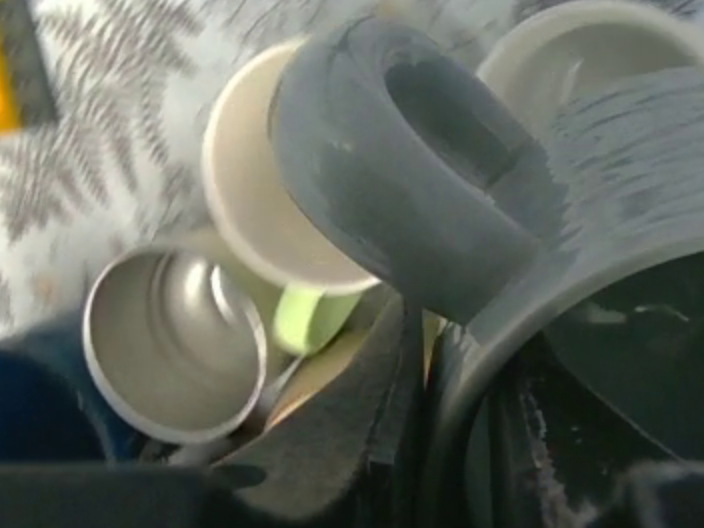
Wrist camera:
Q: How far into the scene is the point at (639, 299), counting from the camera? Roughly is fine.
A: Roughly 6 in.
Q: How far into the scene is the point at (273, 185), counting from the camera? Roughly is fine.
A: Roughly 12 in.
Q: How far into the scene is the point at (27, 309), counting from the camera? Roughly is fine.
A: Roughly 18 in.
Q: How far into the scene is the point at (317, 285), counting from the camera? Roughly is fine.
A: Roughly 11 in.
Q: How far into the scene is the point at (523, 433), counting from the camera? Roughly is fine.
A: Roughly 3 in.
